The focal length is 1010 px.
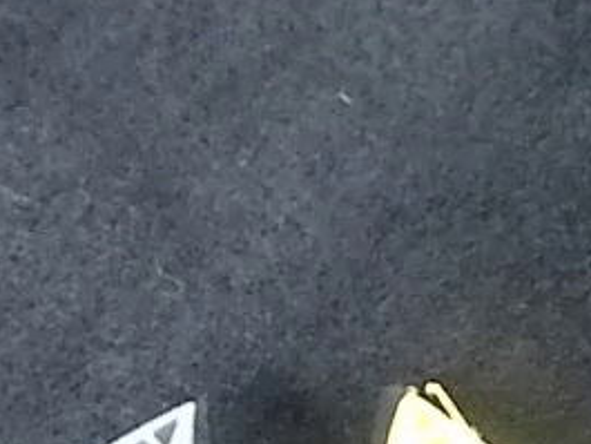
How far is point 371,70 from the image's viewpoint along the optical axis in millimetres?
122

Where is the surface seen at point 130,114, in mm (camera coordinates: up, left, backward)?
(13, 20, -124)

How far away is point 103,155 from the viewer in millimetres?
125

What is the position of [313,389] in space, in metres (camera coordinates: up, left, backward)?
(-0.021, -0.002, -0.125)

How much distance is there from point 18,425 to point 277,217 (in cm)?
4.3

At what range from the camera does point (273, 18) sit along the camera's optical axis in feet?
0.403

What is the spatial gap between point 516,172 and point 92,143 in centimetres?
5.2

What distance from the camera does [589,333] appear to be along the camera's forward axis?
125 millimetres

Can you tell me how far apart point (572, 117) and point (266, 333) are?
0.045 metres

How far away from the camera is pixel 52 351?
126 mm

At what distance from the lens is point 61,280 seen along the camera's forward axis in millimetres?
126

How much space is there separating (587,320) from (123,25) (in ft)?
0.219

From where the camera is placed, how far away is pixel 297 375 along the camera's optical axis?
12.5cm

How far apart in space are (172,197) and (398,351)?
0.110ft

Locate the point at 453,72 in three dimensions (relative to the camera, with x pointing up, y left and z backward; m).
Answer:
(0.018, -0.019, -0.122)

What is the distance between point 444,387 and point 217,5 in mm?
54

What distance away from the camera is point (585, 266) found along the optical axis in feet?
0.408

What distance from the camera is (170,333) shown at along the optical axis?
12.5cm
